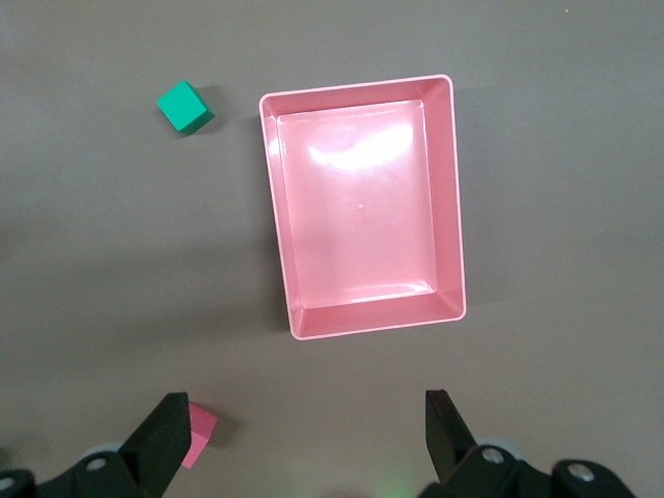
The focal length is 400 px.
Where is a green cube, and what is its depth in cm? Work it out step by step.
Position in the image: (183, 104)
Opposite edges: (170, 120), (200, 96)
Size in the image = sqrt((200 - 170)**2 + (120 - 96)**2) = 38 px
Actual size ~ 5.2 cm
Depth = focal length * actual size / size in the image = 400 * 5.2 / 38 = 54.7 cm
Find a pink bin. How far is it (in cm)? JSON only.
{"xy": [363, 155], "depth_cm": 60.0}
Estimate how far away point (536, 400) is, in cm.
68.6
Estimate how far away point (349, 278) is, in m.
0.635
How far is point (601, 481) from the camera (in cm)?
9.2
